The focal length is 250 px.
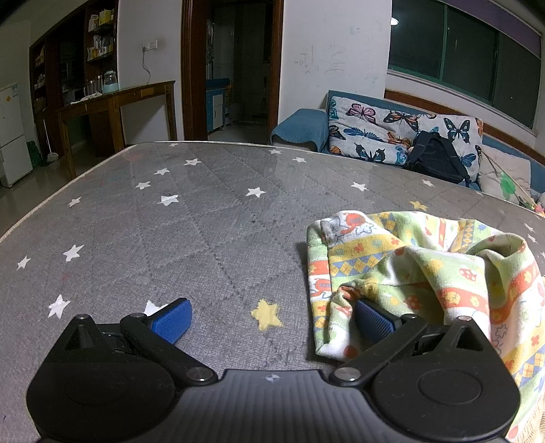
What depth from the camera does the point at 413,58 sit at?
5.799 feet

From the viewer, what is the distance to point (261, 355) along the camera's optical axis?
135mm

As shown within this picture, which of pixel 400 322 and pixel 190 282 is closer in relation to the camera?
pixel 400 322

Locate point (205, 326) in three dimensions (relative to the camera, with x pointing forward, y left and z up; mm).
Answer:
(148, 43, -53)

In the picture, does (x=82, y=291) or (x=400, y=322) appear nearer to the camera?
(x=400, y=322)

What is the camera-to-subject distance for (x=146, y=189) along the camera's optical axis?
0.296 metres

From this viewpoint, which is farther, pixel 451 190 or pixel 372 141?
pixel 372 141

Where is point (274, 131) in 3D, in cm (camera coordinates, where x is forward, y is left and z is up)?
(110.3, -0.3, 50.8)

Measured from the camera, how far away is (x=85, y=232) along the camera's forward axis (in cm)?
21.7

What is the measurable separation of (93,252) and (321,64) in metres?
1.960

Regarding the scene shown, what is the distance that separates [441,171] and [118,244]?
5.097 feet

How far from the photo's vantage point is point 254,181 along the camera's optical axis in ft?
1.043

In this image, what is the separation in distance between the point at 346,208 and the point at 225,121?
11.682ft

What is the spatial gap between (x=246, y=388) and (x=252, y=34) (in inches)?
176.49

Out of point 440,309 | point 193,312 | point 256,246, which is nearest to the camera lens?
point 440,309

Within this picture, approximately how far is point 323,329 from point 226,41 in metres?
4.530

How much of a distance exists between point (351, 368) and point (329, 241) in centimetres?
12.8

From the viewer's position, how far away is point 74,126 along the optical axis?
269.5 cm

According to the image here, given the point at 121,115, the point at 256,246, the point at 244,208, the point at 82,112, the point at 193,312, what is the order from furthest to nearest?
the point at 121,115 → the point at 82,112 → the point at 244,208 → the point at 256,246 → the point at 193,312

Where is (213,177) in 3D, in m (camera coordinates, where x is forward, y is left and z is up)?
(0.322, 0.080, 0.084)

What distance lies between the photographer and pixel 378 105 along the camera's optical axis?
1.450 metres

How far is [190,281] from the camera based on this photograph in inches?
6.97

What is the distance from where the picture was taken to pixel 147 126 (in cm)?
216.5
